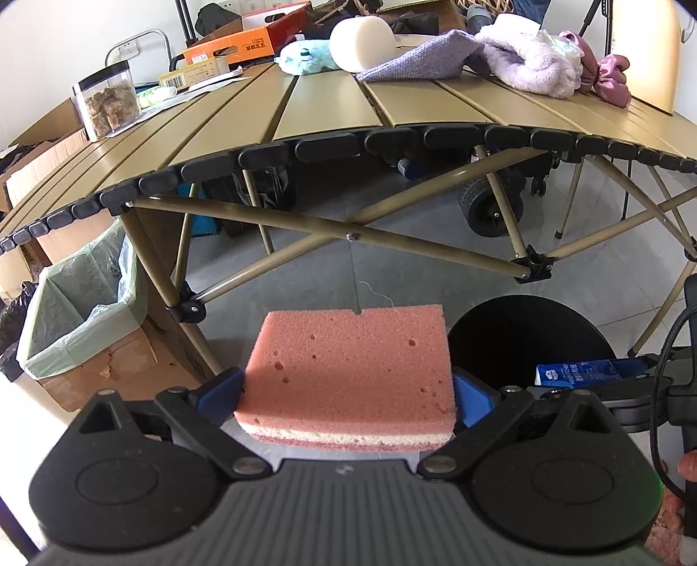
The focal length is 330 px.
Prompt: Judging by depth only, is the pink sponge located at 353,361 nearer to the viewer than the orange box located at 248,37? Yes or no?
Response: yes

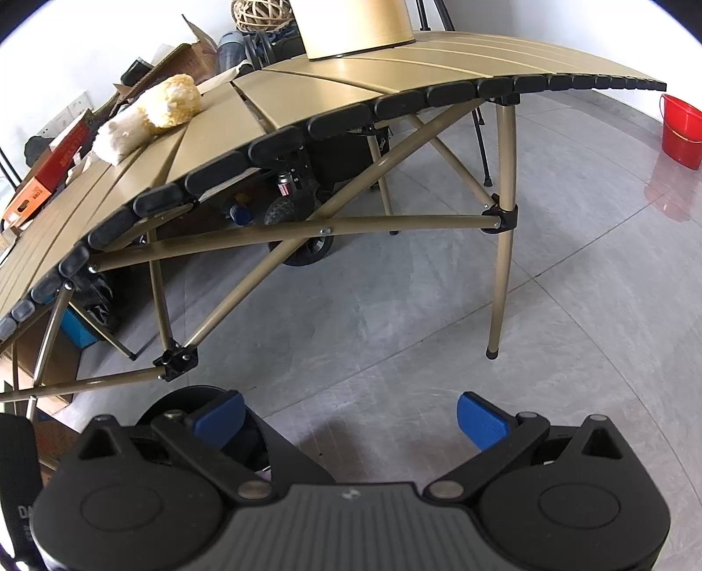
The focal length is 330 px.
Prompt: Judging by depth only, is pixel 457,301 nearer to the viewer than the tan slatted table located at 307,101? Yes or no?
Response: no

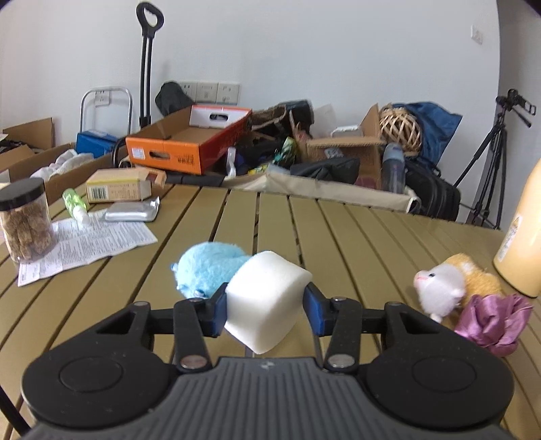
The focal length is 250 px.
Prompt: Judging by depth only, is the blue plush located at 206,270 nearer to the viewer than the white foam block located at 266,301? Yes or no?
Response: no

